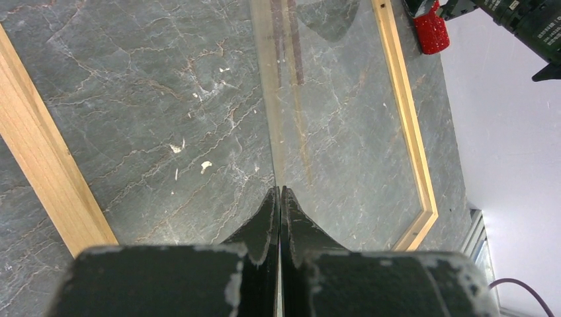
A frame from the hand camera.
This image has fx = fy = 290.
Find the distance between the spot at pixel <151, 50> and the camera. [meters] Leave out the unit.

0.189

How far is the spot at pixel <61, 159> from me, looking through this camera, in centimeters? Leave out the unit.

15.5

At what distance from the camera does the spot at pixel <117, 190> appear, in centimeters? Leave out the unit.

17.3

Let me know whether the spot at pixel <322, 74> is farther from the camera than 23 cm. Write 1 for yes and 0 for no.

1

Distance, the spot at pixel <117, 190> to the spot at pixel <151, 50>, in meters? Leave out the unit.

0.094

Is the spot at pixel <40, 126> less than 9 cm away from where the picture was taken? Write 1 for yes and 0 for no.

0

